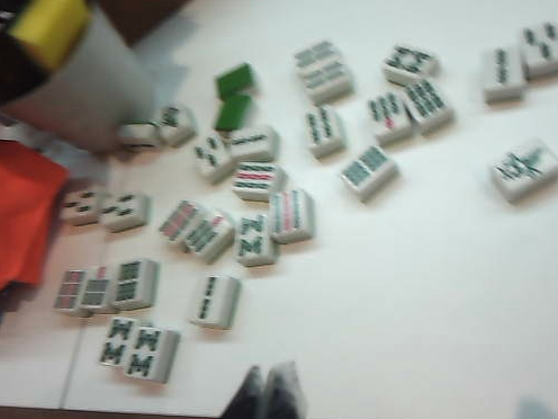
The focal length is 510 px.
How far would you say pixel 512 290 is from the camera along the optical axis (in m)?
0.367

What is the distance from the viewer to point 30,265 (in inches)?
22.36

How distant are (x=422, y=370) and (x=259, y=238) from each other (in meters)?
0.175

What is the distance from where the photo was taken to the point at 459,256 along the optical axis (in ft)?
1.293

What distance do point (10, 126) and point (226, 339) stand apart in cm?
48.2

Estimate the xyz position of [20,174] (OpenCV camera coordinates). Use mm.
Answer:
(-276, -39, 570)

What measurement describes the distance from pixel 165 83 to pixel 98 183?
0.485ft

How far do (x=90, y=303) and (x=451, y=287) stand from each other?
1.098ft

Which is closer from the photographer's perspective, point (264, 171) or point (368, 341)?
point (368, 341)

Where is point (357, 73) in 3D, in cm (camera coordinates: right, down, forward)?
(8.1, -14.1, 52.2)

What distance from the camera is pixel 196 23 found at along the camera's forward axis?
2.226 ft

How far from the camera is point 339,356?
1.321ft

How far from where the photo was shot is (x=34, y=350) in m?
0.540

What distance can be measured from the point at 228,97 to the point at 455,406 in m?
0.373

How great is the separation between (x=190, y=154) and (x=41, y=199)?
0.169m

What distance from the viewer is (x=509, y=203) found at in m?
0.395

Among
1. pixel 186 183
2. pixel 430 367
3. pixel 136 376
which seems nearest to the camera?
pixel 430 367

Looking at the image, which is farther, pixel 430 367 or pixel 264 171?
pixel 264 171

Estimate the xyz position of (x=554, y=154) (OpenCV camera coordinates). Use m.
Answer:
(0.208, -0.041, 0.374)

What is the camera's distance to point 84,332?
1.711ft

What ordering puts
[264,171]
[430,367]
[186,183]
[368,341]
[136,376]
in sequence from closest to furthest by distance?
1. [430,367]
2. [368,341]
3. [136,376]
4. [264,171]
5. [186,183]

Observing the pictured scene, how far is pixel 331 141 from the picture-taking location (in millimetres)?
471
